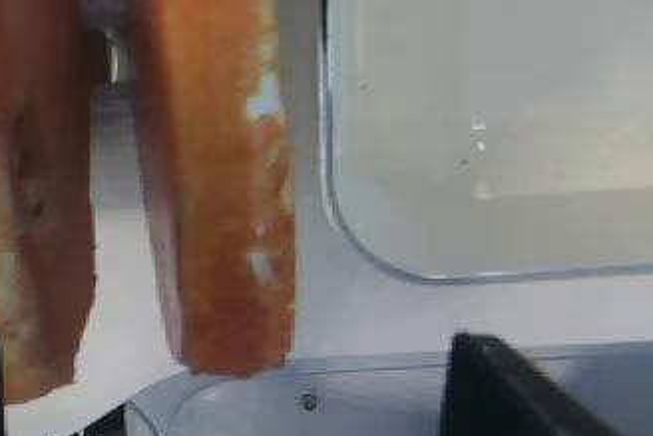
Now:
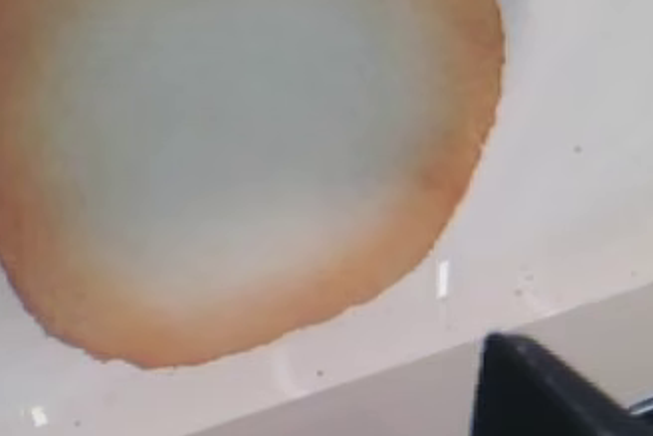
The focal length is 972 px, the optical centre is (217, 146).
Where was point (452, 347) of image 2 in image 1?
out of view
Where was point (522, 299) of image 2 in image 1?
out of view
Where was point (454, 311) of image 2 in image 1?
out of view
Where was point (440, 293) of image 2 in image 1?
out of view
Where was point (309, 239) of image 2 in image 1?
out of view
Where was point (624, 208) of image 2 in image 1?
out of view
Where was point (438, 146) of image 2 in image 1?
out of view
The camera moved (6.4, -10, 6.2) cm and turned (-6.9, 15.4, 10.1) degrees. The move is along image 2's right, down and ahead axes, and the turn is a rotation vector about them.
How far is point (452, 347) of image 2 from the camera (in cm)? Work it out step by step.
Match in image 1: out of view, so can't triangulate
Estimated depth: about 21.6 cm
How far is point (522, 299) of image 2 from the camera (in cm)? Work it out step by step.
Match in image 1: out of view, so can't triangulate
Estimated depth: about 21.5 cm
